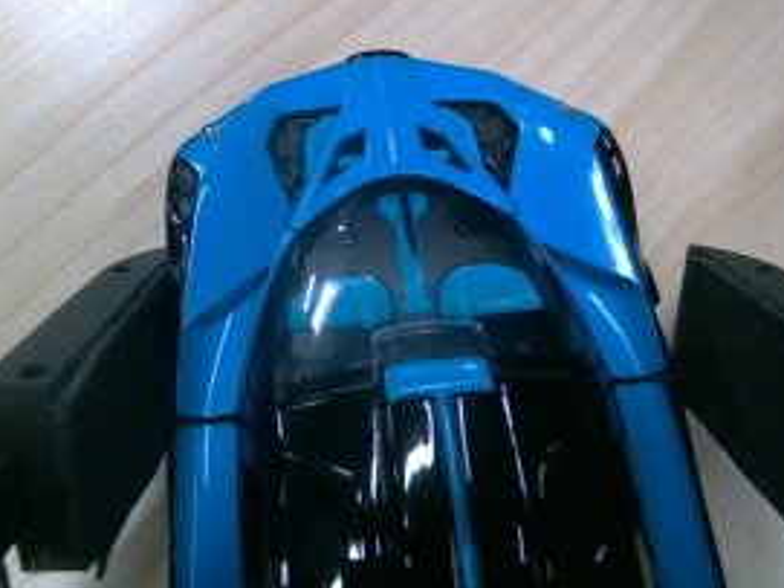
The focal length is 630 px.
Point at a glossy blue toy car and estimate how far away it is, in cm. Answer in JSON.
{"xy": [429, 438], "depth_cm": 6.9}
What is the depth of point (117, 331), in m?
0.07
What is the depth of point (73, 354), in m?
0.06
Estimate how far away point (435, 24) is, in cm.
13.4
